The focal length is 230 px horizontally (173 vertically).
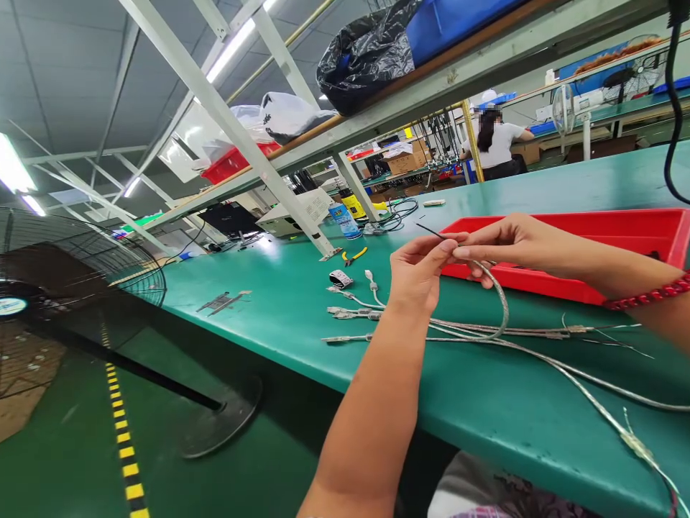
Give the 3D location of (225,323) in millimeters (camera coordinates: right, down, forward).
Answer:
(-311, 227, 666)

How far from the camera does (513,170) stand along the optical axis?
211.8cm

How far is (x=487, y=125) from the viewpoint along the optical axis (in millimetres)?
1902

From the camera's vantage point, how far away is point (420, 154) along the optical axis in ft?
9.806

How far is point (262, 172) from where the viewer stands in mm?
684

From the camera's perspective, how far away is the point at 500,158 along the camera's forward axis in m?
1.943

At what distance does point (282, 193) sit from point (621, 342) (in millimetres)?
807

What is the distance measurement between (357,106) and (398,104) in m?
0.078

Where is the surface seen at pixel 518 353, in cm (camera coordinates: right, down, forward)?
(20.6, 14.9, 24.0)

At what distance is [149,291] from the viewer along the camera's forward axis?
1.721 m

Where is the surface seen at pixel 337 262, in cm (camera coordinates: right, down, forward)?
(-1.7, 1.4, 76.7)

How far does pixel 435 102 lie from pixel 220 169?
778 mm

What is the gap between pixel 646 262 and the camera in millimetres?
128

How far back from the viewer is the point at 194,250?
2627mm

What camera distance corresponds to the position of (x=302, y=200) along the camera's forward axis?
4.757 feet
